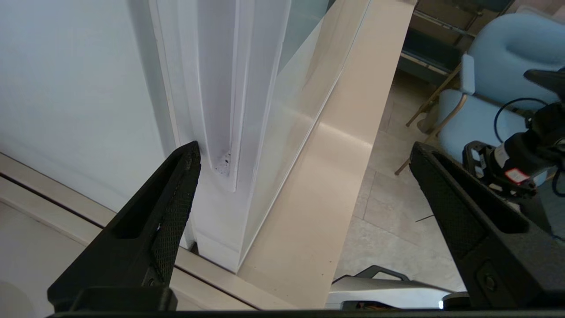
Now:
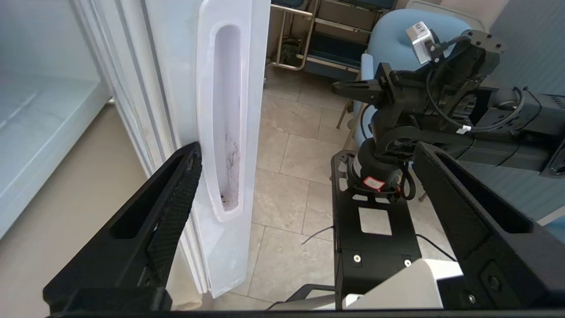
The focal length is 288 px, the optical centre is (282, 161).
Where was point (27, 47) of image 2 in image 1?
out of view
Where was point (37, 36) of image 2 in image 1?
out of view
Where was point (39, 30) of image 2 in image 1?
out of view
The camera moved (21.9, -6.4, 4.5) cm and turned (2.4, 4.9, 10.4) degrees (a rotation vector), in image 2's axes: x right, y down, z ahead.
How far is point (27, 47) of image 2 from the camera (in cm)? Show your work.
Match in image 1: out of view, so can't triangulate
Depth by eye ~ 39.0 cm
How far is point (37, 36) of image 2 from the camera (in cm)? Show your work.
Match in image 1: out of view, so can't triangulate
Depth by eye ~ 37.9 cm
